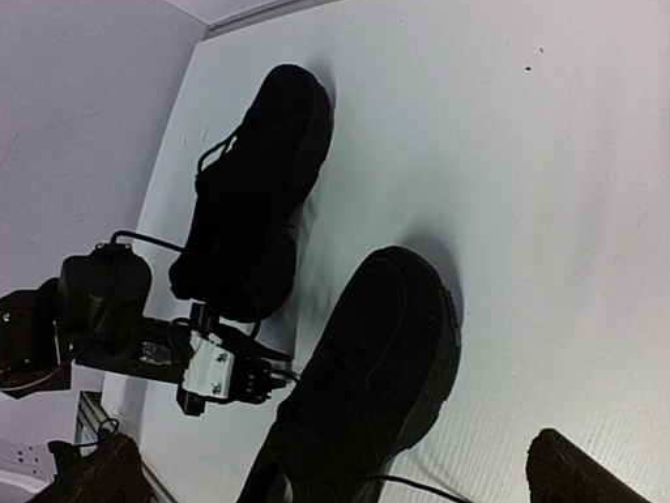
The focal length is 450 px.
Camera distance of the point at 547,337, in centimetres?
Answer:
I'd say 29.0 centimetres.
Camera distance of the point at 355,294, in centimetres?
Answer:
I'd say 32.8 centimetres.
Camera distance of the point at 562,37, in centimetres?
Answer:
I'd say 31.4 centimetres.
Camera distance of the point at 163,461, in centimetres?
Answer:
I'd say 57.2 centimetres.
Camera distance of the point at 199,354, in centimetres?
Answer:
I'd say 34.3 centimetres.
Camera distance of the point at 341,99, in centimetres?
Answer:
I'd say 46.8 centimetres.
